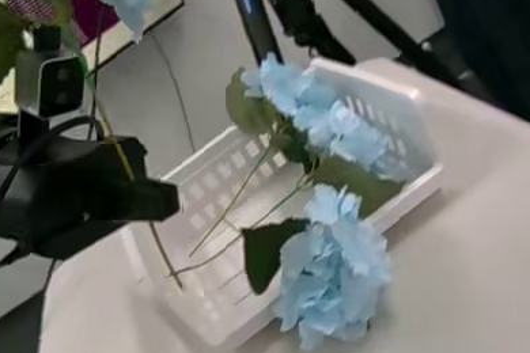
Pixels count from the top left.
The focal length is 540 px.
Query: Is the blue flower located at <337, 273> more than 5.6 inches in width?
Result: nope
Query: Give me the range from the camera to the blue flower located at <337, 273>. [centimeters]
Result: 50.2 centimeters
